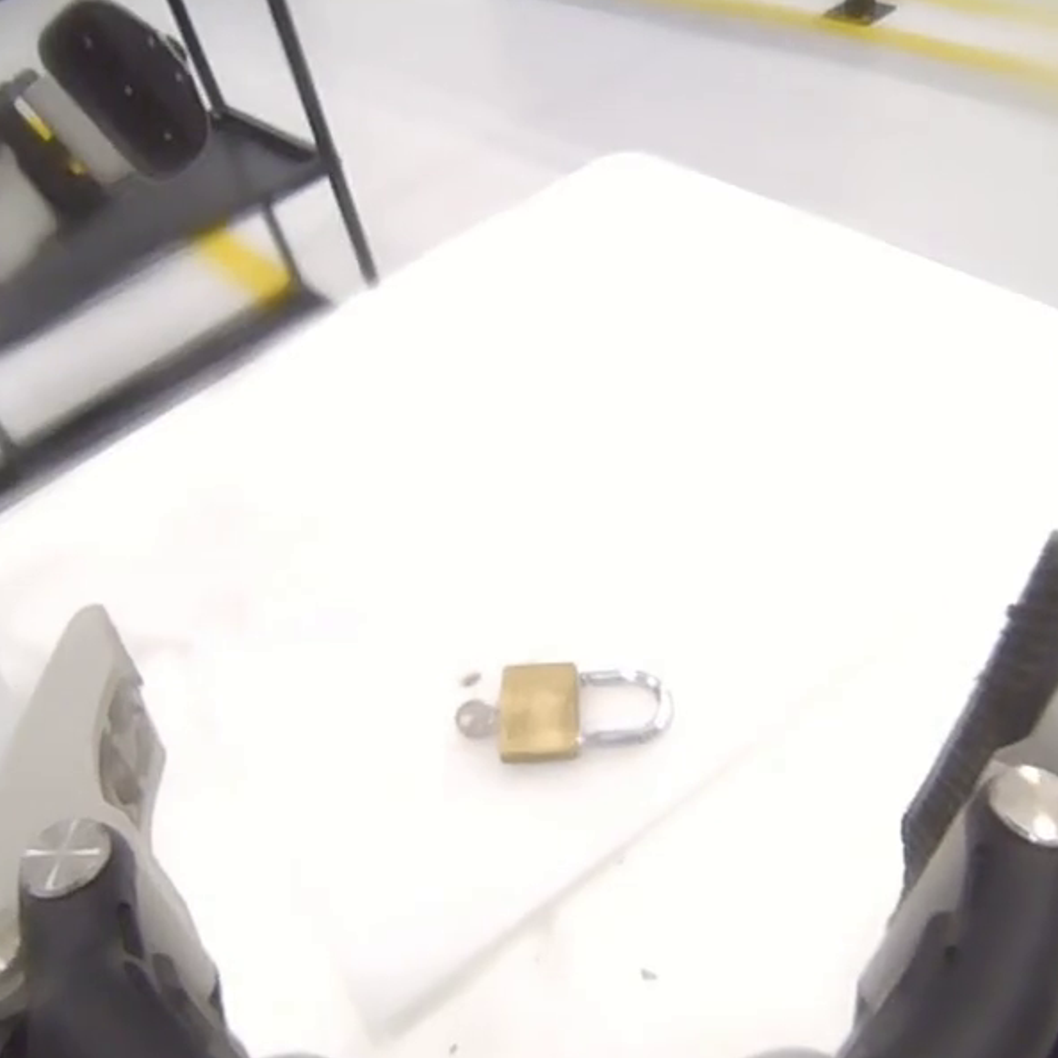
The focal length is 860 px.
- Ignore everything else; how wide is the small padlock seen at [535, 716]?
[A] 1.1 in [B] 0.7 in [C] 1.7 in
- [C] 1.7 in
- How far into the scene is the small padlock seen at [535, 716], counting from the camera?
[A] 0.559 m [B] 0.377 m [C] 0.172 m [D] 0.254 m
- [B] 0.377 m
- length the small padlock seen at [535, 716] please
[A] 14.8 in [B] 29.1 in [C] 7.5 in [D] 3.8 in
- [D] 3.8 in
